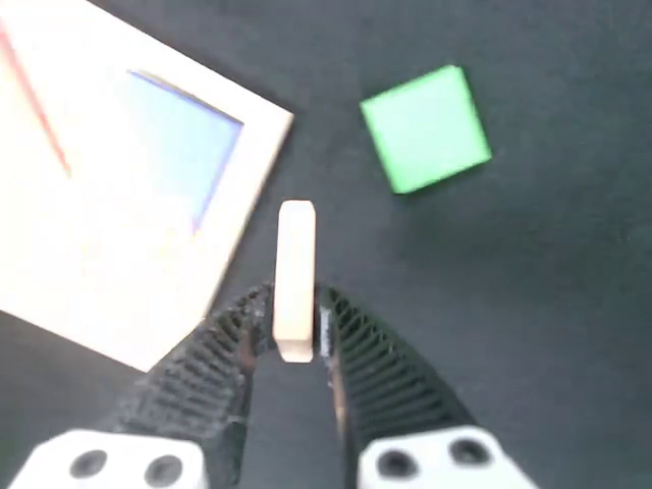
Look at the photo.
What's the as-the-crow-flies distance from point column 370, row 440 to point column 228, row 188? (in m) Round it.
About 0.12 m
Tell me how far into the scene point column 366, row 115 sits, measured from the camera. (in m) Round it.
About 0.18 m
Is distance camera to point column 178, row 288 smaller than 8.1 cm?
No
